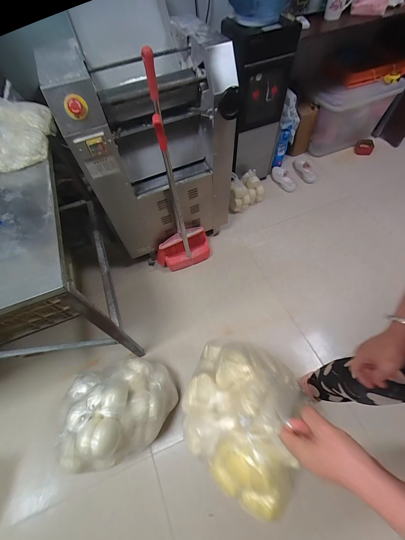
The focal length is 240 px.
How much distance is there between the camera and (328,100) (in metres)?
1.449

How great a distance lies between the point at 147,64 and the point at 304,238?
1155 mm

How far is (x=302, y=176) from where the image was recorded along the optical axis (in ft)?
5.251

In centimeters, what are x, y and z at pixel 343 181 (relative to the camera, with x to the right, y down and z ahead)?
(93.6, -58.5, 159.2)

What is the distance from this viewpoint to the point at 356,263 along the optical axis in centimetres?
132.8

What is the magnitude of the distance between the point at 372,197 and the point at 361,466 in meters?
1.705

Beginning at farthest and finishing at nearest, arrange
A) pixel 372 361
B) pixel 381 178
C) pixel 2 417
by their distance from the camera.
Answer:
1. pixel 381 178
2. pixel 2 417
3. pixel 372 361

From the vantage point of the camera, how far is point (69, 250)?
4.346 ft

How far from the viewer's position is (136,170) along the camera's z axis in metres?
1.048

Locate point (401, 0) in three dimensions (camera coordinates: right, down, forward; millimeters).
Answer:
(915, -1239, 1101)

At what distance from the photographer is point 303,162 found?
1.609m

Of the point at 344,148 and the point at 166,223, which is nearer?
the point at 166,223

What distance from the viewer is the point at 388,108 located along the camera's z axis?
1.582 metres

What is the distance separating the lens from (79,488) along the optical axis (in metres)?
0.950

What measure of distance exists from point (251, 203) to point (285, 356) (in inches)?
35.80

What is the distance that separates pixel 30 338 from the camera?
1.219 metres

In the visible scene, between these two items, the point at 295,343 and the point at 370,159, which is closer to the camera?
the point at 295,343

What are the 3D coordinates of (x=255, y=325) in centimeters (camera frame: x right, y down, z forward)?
(25.7, 27.1, 116.4)

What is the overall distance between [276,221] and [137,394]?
46.81 inches

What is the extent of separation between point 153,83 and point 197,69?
27.0 centimetres

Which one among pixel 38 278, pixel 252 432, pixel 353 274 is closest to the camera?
pixel 252 432

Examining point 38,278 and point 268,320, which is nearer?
point 38,278

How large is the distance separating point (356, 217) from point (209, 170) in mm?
1021
